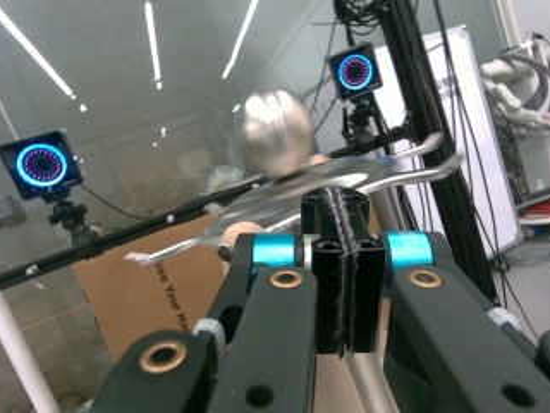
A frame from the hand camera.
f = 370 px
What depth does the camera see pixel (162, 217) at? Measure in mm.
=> 1009 mm
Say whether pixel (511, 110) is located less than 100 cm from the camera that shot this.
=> no
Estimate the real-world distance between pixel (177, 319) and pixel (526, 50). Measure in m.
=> 2.756 m
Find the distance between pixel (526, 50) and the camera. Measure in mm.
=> 2432 mm
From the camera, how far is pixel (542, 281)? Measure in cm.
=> 187.0 cm
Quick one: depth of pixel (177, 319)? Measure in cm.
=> 171.3 cm
